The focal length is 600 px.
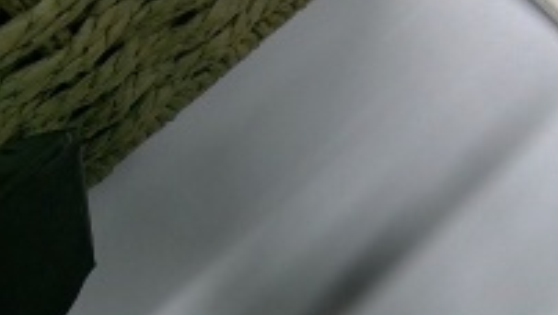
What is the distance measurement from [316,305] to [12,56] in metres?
0.080

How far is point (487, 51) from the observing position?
144mm

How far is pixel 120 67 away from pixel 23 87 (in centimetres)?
1.8

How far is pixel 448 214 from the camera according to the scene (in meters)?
0.136

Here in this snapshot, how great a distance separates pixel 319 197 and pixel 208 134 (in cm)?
2.9

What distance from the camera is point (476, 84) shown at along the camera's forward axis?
142 millimetres

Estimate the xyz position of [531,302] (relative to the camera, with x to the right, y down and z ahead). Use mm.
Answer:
(57, 33, 131)

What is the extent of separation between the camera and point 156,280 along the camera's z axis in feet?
0.438

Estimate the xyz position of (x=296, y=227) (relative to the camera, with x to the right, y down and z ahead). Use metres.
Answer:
(0.004, 0.016, 0.135)

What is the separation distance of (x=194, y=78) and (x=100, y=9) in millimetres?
41

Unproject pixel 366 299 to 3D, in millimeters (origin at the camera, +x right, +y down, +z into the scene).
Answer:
(19, 31, 132)

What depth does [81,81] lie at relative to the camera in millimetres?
104

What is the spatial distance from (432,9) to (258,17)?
0.149ft

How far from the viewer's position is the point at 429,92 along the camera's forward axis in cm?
14.1

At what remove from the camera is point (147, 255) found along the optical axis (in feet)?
0.442

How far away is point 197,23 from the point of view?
11.4 cm

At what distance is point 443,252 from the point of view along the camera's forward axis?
13.4 centimetres

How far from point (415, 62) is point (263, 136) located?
4.1 cm
